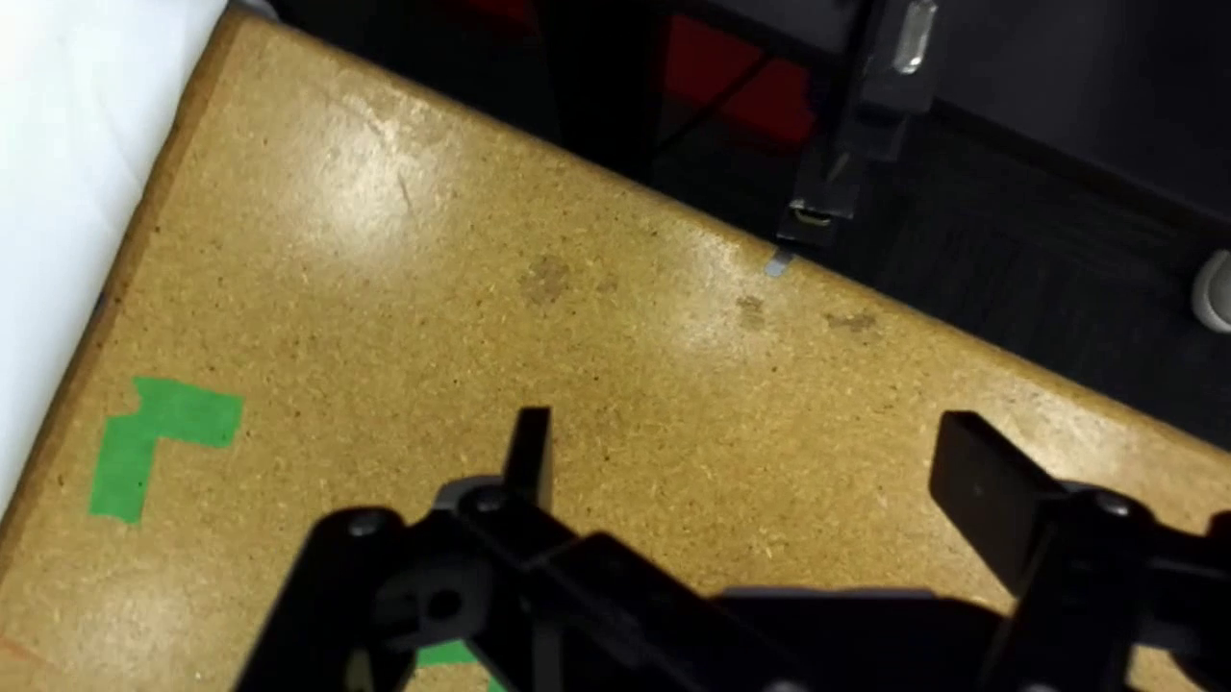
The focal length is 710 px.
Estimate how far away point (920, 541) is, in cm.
26.7
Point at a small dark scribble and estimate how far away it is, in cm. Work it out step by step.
Pixel: (857, 323)
Endpoints: (829, 324), (877, 321)
Size in pixels = √((877 − 829)² + (324 − 321)²) = 48 px
Actual size ≈ 1.8 cm
Distance from the camera = focal length × actual size / size in pixels = 710 × 1.8 / 48 = 26.6 cm
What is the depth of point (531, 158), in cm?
27.9
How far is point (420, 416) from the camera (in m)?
0.275
